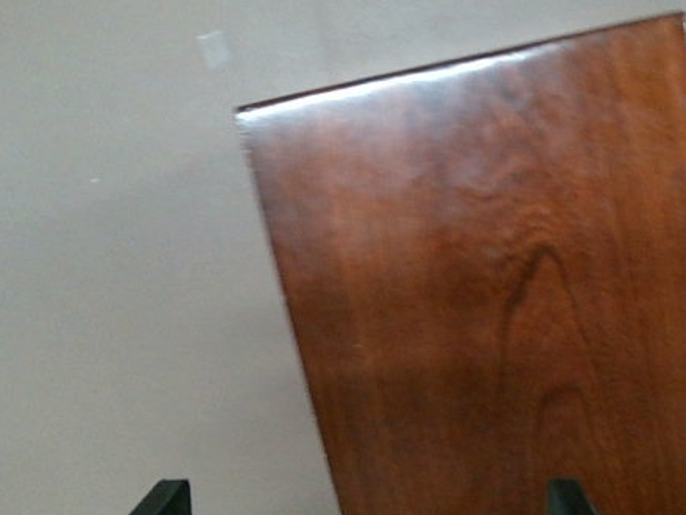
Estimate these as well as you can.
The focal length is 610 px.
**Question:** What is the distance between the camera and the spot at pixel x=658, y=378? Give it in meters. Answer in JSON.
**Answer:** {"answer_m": 0.352}

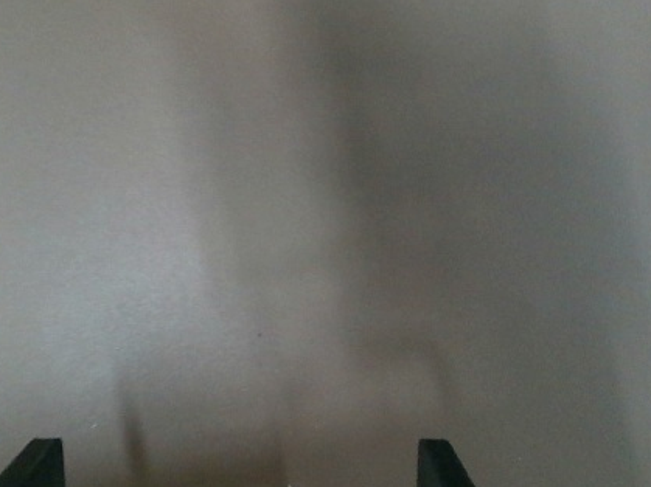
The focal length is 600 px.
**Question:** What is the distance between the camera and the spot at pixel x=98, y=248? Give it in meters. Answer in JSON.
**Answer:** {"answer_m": 0.313}

